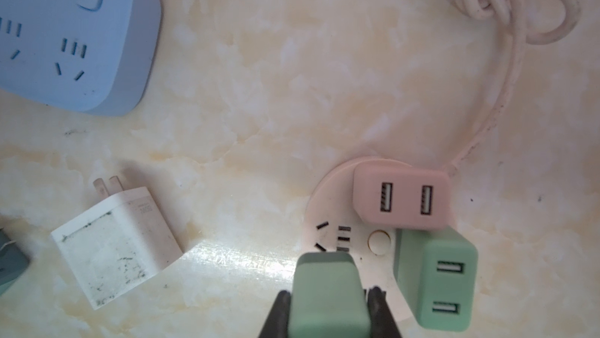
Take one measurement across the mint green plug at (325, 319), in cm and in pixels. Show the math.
Physical span ≈ 2.5 cm
Edges: (288, 319), (369, 319)
Apparent span = 369 - 288 = 81 px
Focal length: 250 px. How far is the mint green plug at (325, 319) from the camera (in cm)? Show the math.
Distance = focal length × physical span / apparent span = 250 × 2.5 / 81 = 7.7 cm
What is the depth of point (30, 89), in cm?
15.8
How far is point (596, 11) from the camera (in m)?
0.180
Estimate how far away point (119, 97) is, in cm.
16.8
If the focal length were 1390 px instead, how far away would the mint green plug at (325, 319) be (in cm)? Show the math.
Distance = focal length × physical span / apparent span = 1390 × 2.5 / 81 = 42.9 cm
